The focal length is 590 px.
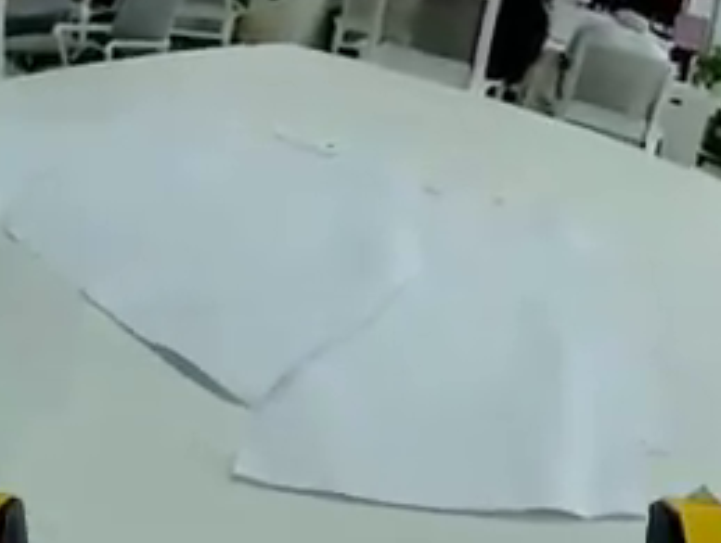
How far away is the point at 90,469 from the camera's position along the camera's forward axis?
0.737ft

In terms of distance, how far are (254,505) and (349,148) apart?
0.482 m

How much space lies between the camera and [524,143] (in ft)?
2.692

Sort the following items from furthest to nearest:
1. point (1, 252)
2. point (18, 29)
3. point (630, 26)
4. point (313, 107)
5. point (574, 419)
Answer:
point (18, 29), point (630, 26), point (313, 107), point (1, 252), point (574, 419)

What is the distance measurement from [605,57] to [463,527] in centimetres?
242.7

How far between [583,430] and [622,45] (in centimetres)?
235.8

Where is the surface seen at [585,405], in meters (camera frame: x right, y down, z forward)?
(0.133, 0.079, 0.322)

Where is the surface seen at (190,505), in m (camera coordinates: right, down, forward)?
(-0.069, 0.098, 0.223)

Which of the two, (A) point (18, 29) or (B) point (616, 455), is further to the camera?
(A) point (18, 29)

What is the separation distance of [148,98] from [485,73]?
64.98 inches

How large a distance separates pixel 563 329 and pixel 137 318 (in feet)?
0.912

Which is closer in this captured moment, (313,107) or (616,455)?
(616,455)

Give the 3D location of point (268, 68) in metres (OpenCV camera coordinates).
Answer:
(-0.164, -0.365, 1.000)

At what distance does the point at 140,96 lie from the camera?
2.385 ft

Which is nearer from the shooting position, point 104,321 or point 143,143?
point 104,321

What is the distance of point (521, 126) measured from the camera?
3.003 ft

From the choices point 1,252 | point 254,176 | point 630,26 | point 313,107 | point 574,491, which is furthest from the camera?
point 630,26

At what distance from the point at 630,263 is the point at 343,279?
0.938 feet

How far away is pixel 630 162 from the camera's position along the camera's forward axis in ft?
2.834

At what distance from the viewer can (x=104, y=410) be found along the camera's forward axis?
256mm

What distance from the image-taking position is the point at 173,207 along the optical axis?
0.452 metres

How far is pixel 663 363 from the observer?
0.371 meters

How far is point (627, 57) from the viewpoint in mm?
2171
